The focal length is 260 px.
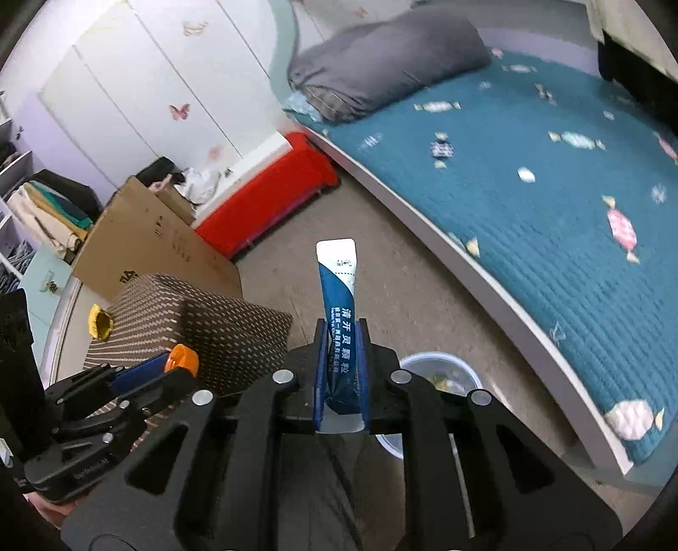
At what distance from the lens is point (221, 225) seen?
1.294m

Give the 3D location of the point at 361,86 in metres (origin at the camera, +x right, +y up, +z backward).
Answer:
(0.076, 0.651, -0.815)

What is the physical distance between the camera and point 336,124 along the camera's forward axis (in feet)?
3.230

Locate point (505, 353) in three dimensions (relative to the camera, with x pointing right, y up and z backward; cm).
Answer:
(50.1, -28.3, -64.7)

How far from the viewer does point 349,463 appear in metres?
0.338

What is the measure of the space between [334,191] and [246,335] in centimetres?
121.6

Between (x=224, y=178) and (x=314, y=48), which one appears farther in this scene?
(x=224, y=178)

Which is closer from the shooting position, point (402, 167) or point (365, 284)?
point (402, 167)

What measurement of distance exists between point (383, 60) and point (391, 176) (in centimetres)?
56.1

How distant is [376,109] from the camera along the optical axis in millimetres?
895

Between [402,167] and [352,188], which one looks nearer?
[402,167]

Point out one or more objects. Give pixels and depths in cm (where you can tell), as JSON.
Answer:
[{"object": "orange plastic cap", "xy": [182, 360], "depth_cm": 13.7}, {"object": "grey floor", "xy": [360, 229], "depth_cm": 120.6}, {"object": "blue-and-white foil sachet", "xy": [339, 288], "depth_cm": 13.6}, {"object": "brown patterned fabric box", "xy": [203, 321], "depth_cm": 29.3}, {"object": "clear plastic waste bin", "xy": [440, 364]}, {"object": "teal quilted bed", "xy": [551, 190], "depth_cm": 40.3}]

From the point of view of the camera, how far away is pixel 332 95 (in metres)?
0.843

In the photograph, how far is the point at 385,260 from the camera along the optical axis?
1.050m

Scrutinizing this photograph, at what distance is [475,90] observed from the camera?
0.738 meters

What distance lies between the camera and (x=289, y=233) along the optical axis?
143.3cm

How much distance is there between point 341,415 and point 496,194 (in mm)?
533

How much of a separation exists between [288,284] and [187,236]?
0.563 meters
